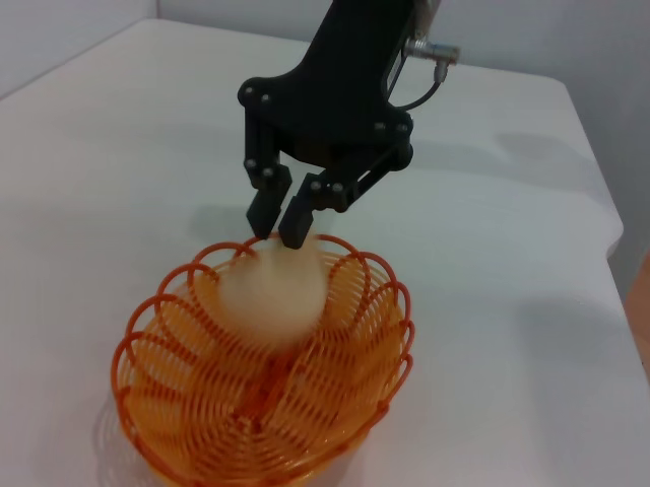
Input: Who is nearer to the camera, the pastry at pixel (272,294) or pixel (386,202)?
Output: Should be the pastry at pixel (272,294).
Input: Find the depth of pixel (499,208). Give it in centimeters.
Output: Maybe 52.9 centimeters.
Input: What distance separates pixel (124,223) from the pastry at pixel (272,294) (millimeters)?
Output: Around 188 millimeters.
